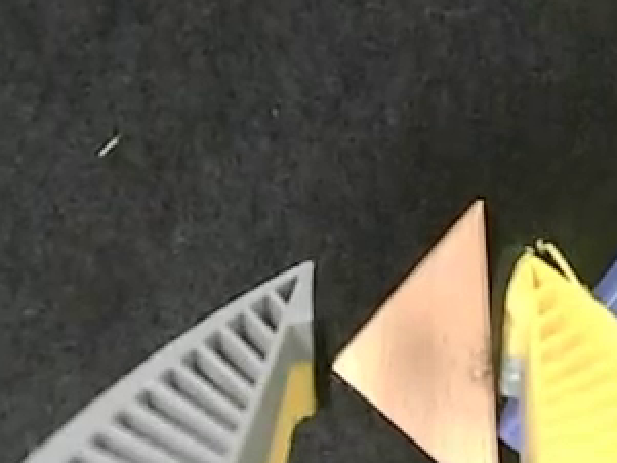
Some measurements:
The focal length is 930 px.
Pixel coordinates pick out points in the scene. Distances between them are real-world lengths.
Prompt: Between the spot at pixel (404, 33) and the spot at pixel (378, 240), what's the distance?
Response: 3.4 centimetres.

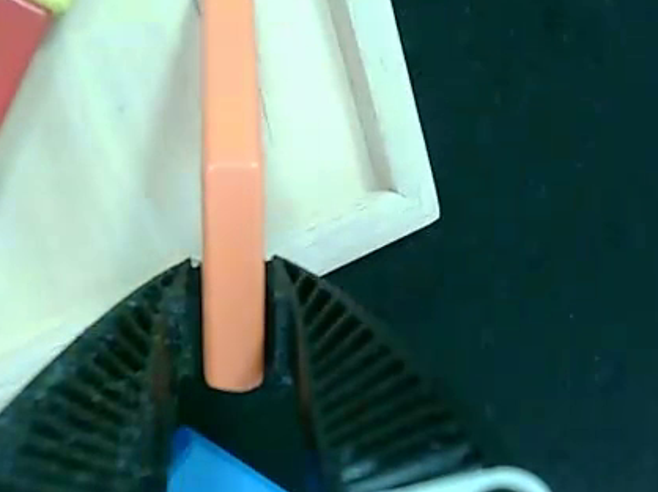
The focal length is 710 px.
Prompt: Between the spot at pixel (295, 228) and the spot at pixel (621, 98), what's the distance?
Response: 9.7 centimetres.

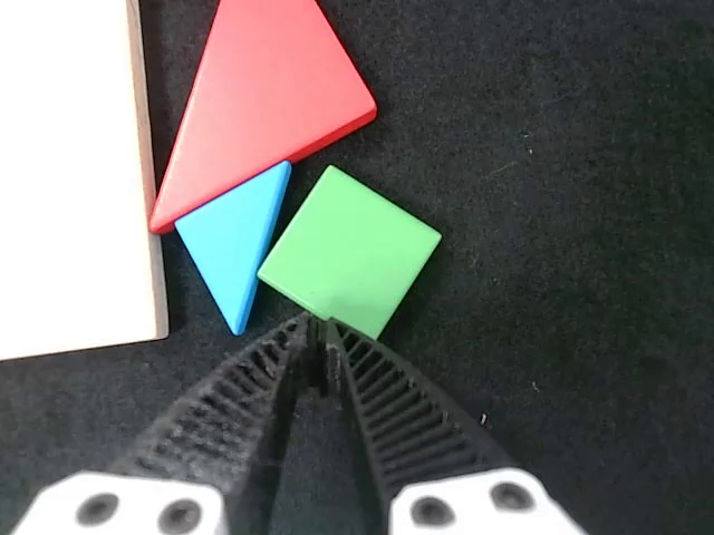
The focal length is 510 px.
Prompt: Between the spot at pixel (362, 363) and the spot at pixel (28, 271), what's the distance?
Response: 9.1 centimetres.

